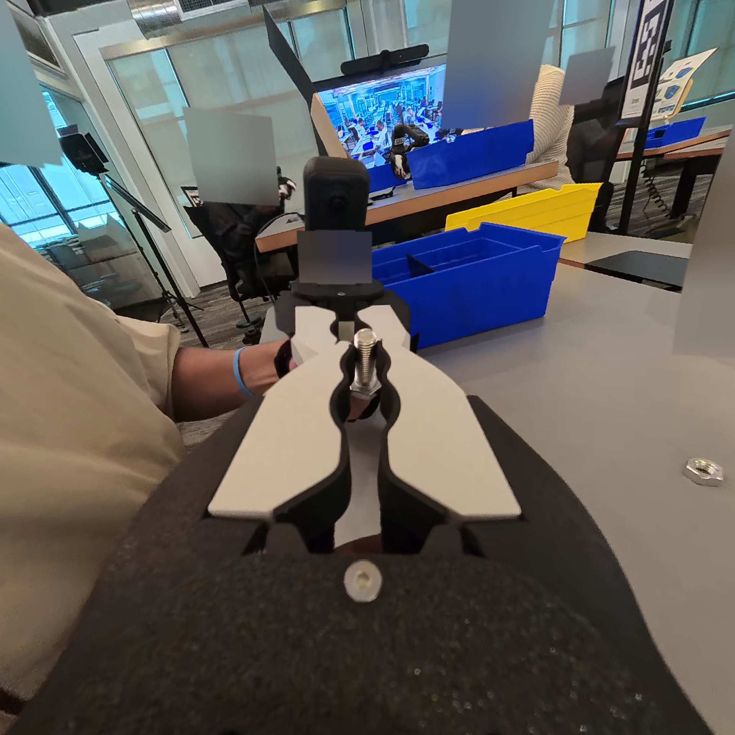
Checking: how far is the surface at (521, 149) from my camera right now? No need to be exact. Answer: 34 in
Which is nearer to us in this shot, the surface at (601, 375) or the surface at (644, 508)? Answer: the surface at (644, 508)
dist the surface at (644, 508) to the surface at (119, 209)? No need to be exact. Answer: 197 in
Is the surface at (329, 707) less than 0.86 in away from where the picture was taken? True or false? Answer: false
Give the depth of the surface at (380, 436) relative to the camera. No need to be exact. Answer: 12 in
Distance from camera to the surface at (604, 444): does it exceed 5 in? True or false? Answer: true
